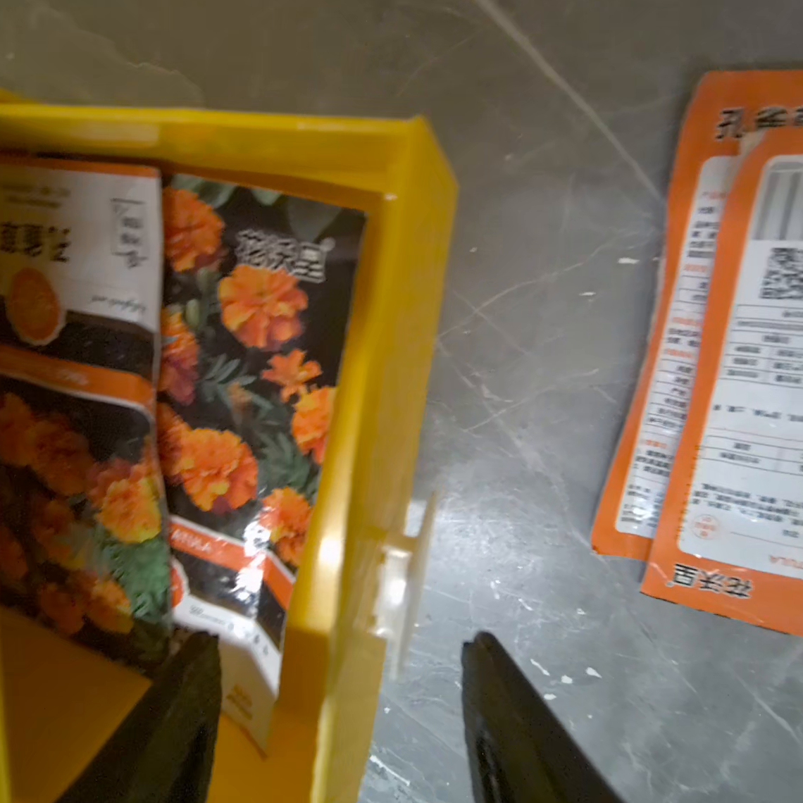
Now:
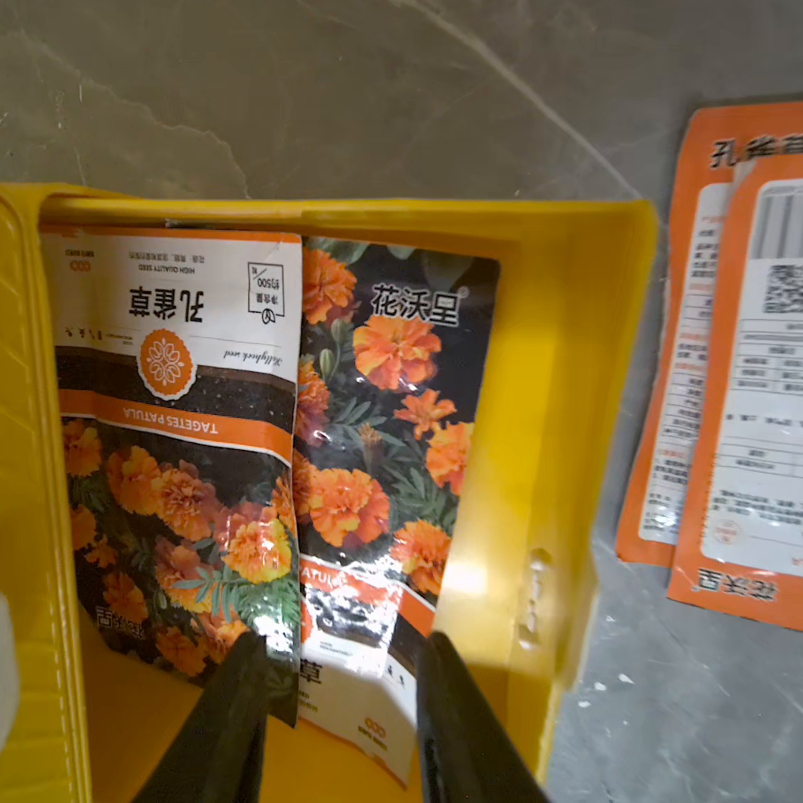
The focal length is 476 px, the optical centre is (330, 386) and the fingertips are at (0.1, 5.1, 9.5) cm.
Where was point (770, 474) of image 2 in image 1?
[754, 468]
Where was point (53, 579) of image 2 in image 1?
out of view
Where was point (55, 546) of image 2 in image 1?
out of view
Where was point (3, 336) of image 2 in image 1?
out of view
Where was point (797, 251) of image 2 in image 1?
[799, 233]
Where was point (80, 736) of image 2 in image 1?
out of view
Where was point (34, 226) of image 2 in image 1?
out of view
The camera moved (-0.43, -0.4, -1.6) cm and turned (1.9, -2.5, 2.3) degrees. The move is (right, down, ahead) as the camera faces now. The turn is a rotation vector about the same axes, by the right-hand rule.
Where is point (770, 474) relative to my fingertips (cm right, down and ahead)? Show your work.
In image 1: (754, 468)
Lens distortion: small
Corrected for the turn = (754, 468) rotated by (-1.9, 2.5, -2.3) degrees = (799, 470)
Shift in x = 799 - 770 = 29 px
Pixels from centre = 799 - 330 = 469 px
Depth = (focal length × move right - pixels from centre × move ahead) / shift = (476 × (-0.43) - 469 × (-1.6)) / 29 = (-204.68 - (-750.4)) / 29 = 545.72 / 29 = 18.8 cm
Right of the camera ≈ 17.4 cm
Down from the camera ≈ 3.2 cm
From the fingertips = (right, down, depth) - fingertips = (17.4, 3.2, 18.8) - (0.1, 5.1, 9.5) = (17.3, -1.9, 9.3) cm
Would closing now pinch that exact spot? no
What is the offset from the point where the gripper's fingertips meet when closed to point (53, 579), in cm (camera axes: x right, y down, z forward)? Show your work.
In image 1: out of view, so can't triangulate
Depth ≈ 12.0 cm
Right of the camera ≈ -7.0 cm
Down from the camera ≈ 4.5 cm
From the fingertips = (right, down, depth) - fingertips = (-7.0, 4.5, 12.0) - (0.1, 5.1, 9.5) = (-7.1, -0.6, 2.5) cm
Would closing now pinch that exact spot? no
